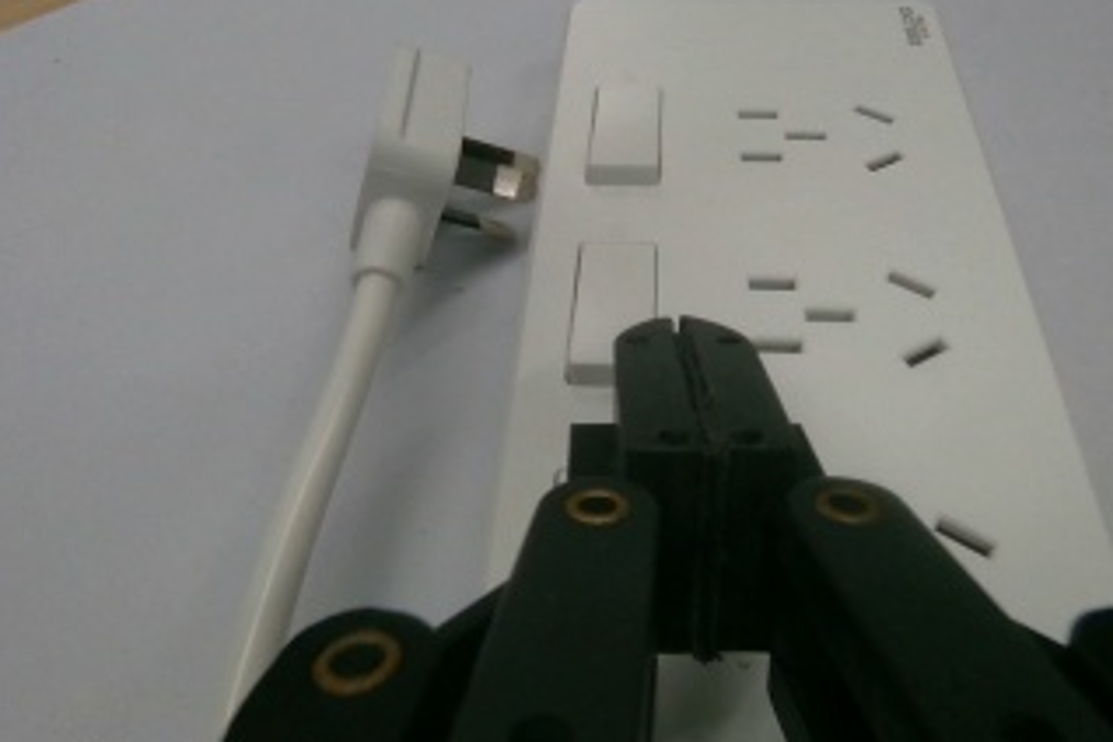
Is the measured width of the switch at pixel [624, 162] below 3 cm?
Yep.
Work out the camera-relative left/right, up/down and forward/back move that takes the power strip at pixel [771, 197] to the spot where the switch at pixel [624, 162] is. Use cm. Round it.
Left: 3 cm; up: 1 cm; forward: 0 cm.
